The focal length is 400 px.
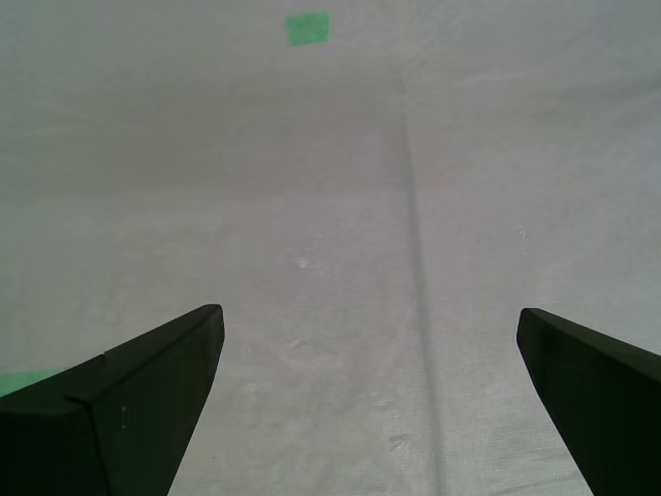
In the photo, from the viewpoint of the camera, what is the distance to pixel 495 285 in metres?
0.248

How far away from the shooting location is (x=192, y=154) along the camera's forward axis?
0.253 m

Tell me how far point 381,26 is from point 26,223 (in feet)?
0.856

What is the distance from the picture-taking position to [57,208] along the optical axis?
250 mm

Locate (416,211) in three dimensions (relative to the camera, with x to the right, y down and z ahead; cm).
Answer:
(5.0, -2.4, 25.0)

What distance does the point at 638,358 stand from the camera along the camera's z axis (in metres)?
0.074

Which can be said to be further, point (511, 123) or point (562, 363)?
point (511, 123)

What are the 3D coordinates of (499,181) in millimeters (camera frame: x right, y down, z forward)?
(103, -43, 252)

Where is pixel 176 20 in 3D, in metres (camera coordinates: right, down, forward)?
(-0.106, -0.150, 0.259)

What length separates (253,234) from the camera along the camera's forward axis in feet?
0.818

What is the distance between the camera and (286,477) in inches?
9.57

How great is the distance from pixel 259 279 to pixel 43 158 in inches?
6.30

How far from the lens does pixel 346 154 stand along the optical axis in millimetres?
253

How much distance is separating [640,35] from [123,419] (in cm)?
34.6

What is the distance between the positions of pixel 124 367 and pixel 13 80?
0.288m

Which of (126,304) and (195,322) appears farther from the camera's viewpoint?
(126,304)

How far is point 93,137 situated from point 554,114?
0.975ft

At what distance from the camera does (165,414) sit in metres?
0.077

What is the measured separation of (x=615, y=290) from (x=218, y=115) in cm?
27.5

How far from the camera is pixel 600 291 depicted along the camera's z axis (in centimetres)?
24.8

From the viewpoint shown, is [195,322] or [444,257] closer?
[195,322]
